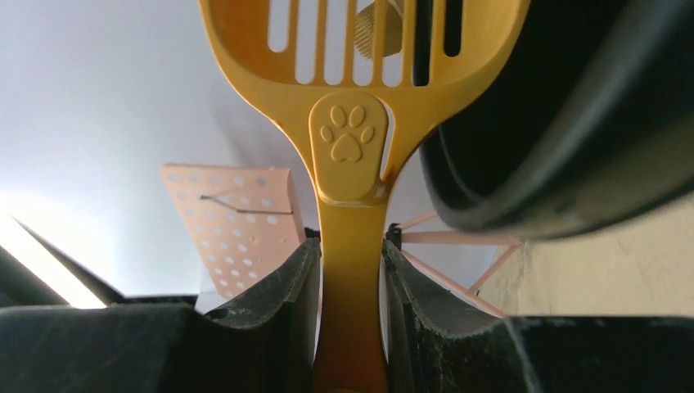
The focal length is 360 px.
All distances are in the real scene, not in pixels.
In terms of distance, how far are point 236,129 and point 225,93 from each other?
0.241ft

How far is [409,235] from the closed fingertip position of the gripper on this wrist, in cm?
54.7

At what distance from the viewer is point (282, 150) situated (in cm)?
69.4

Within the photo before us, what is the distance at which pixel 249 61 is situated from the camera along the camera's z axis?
11.6 cm

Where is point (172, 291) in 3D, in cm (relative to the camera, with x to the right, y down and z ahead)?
(-60.5, 30.1, 117.9)

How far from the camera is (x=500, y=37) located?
10.7 cm

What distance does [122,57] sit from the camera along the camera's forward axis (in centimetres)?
58.6

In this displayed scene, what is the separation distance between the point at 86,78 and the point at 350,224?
72.6 cm

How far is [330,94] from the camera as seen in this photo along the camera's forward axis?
10.0 cm

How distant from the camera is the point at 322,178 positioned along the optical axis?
4.07 inches

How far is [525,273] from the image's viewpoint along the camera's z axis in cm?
71.2

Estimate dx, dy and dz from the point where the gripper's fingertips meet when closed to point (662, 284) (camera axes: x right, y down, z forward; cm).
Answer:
(31.9, 5.9, 21.2)

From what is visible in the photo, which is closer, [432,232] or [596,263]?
[596,263]

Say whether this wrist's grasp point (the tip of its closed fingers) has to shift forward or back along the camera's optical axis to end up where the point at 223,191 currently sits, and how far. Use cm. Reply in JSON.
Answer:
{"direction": "forward", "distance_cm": 47.5}

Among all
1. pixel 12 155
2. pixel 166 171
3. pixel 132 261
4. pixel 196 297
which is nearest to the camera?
pixel 166 171

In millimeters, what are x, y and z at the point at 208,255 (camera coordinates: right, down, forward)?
(-312, 117, 761)

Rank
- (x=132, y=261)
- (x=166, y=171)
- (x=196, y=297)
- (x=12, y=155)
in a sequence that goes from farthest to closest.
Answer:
(x=196, y=297) > (x=132, y=261) > (x=12, y=155) > (x=166, y=171)

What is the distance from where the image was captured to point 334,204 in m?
0.11

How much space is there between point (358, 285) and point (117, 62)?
2.223 feet

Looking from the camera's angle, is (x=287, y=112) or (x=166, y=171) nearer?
(x=287, y=112)

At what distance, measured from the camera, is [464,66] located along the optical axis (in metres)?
0.12

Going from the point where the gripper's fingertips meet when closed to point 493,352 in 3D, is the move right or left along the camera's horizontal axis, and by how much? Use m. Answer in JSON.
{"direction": "right", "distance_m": 0.017}

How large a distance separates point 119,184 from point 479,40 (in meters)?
0.91

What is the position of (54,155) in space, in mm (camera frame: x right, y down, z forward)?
(-648, -98, 760)

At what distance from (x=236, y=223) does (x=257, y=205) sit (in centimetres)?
7.6

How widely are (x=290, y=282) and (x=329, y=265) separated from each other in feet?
0.07

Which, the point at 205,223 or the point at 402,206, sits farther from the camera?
the point at 402,206
